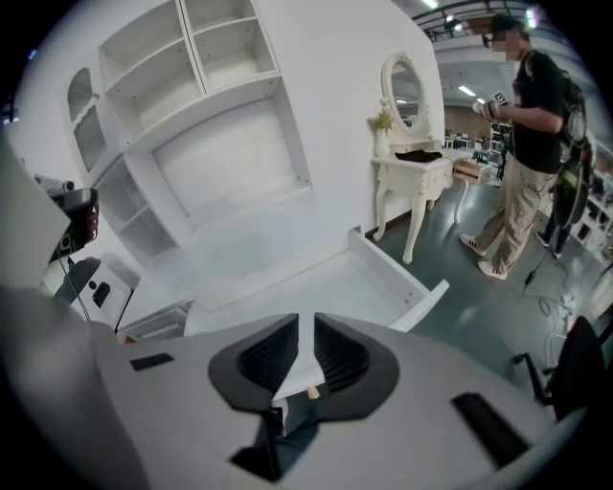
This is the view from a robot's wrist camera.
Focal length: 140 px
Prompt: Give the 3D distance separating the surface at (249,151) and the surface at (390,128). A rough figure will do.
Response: 95 centimetres

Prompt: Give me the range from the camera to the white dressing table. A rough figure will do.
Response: 69 centimetres

